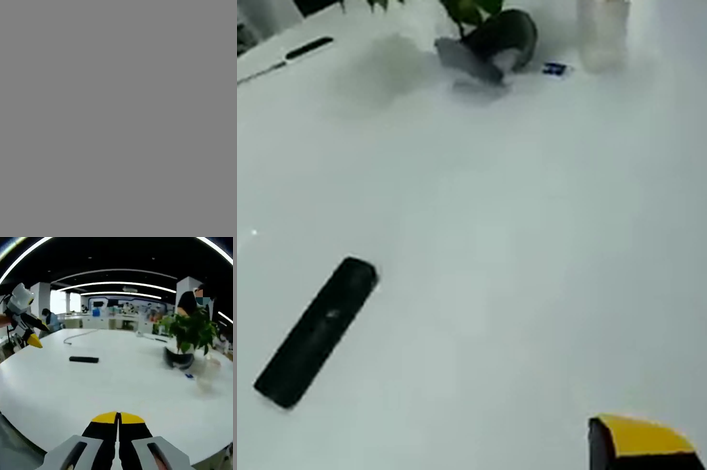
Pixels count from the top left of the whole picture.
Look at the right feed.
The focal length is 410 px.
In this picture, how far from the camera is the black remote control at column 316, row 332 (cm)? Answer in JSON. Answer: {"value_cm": 31.5}
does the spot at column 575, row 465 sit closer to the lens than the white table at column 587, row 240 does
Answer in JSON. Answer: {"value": true}
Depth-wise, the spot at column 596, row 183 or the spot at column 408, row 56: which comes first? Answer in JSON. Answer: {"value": "spot at column 596, row 183"}
